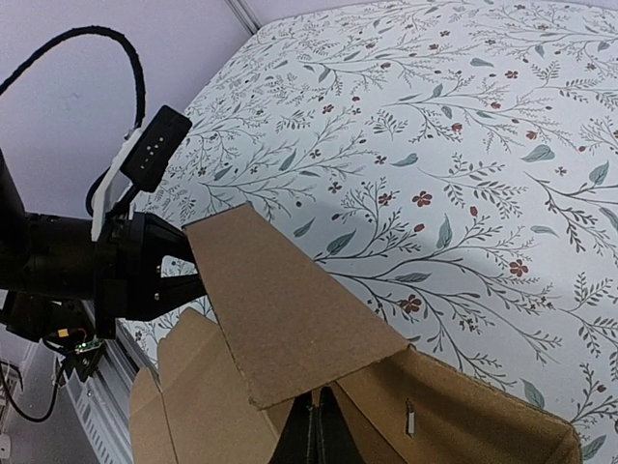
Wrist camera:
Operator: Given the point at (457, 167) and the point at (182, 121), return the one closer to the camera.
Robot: The point at (182, 121) is closest.
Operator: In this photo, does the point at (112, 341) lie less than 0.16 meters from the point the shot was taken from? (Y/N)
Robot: N
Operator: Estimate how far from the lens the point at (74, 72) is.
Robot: 0.48 meters from the camera.
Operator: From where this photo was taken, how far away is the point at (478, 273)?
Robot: Depth: 0.23 meters.
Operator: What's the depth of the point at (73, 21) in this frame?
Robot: I'd estimate 0.44 meters.
